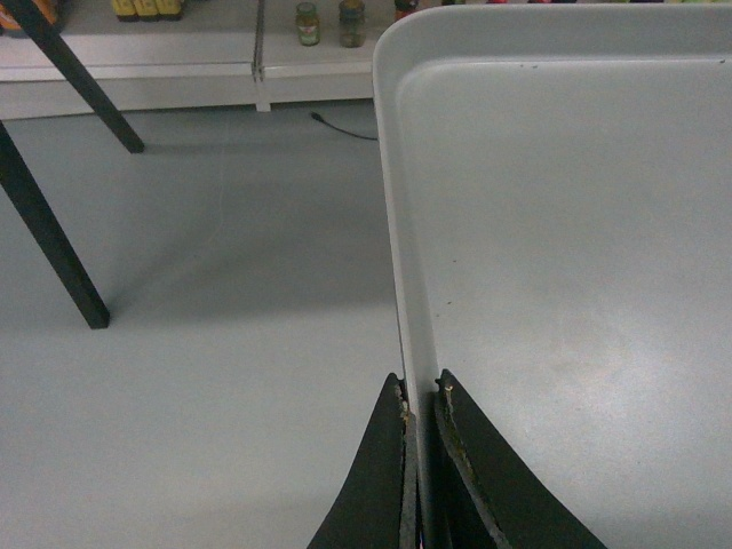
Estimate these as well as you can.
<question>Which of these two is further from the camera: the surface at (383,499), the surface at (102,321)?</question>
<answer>the surface at (102,321)</answer>
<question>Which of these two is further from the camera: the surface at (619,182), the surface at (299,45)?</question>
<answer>the surface at (299,45)</answer>
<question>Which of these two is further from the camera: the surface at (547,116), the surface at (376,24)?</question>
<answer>the surface at (376,24)</answer>
